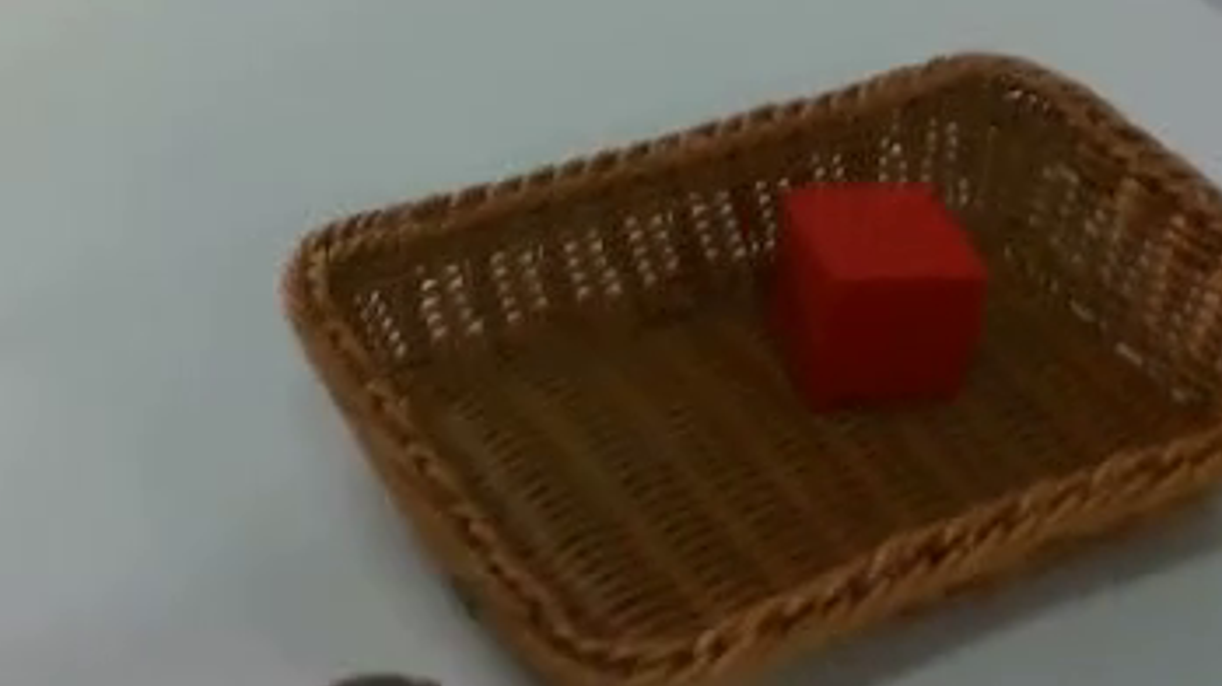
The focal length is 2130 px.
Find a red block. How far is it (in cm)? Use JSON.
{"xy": [880, 278], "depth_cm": 62.6}
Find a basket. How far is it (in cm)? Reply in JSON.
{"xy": [547, 358], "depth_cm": 66.9}
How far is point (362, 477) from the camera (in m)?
0.64
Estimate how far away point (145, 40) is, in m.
0.82
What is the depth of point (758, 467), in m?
0.64
